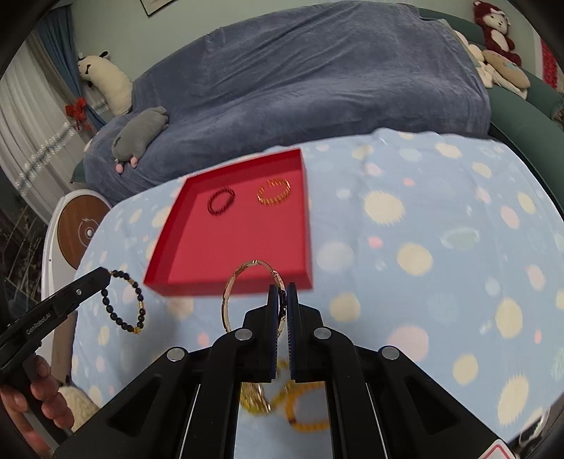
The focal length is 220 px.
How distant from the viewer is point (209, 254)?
1.089 feet

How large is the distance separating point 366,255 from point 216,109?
44.76 inches

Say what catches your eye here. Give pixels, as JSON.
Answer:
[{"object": "beaded bracelet", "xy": [123, 300]}, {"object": "rose-gold bangle", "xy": [243, 290]}]

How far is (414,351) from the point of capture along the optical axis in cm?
17.4

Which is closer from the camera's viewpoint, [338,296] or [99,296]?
[338,296]

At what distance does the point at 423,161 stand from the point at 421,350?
1.047ft

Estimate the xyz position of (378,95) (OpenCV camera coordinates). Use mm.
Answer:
(380, -569, 678)

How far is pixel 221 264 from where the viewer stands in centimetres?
31.4

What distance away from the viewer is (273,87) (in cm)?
92.1

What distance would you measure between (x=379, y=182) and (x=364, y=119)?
57.8 centimetres

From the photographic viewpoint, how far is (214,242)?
0.345 metres

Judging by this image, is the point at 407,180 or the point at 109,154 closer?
the point at 407,180

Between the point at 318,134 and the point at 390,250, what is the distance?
0.683 metres

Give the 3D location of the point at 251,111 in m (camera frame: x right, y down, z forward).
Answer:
(-0.133, -0.532, 0.811)

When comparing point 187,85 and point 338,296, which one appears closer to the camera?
point 338,296

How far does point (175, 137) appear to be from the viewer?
0.920m

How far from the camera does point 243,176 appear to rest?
408 millimetres

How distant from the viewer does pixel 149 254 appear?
0.380 meters
